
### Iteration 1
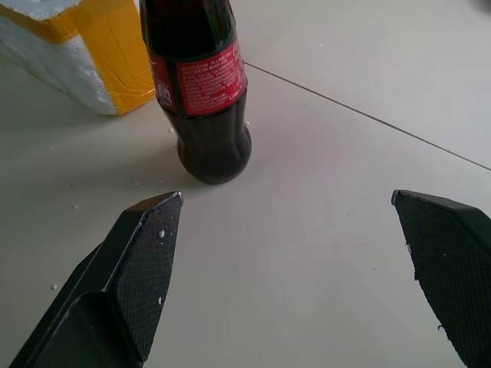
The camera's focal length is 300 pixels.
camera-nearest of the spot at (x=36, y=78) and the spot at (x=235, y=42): spot at (x=235, y=42)
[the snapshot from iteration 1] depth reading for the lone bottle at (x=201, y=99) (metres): 0.16

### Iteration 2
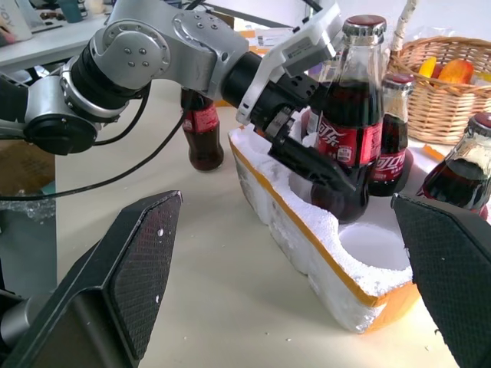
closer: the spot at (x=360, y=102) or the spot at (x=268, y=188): spot at (x=360, y=102)

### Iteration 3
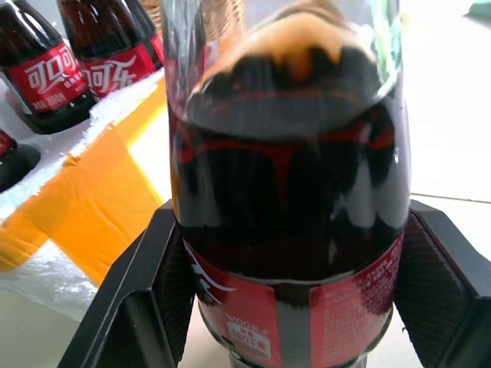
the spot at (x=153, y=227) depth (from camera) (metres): 0.07
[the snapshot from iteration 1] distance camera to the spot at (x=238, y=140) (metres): 0.22
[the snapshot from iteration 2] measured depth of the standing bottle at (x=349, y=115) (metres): 0.23
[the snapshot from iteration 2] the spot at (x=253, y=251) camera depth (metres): 0.36
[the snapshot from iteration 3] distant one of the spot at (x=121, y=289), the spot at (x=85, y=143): spot at (x=85, y=143)
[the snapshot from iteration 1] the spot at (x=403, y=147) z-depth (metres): 0.24
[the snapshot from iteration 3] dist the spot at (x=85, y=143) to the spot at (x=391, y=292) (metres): 0.11
